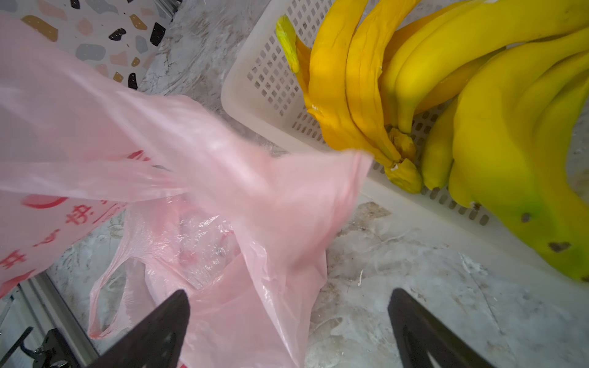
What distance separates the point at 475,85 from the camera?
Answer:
approx. 0.160m
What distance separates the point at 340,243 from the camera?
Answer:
approx. 0.253m
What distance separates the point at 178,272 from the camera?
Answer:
approx. 0.321m
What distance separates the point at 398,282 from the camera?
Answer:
approx. 0.223m
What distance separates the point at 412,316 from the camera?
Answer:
approx. 0.079m
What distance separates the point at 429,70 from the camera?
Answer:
approx. 0.175m
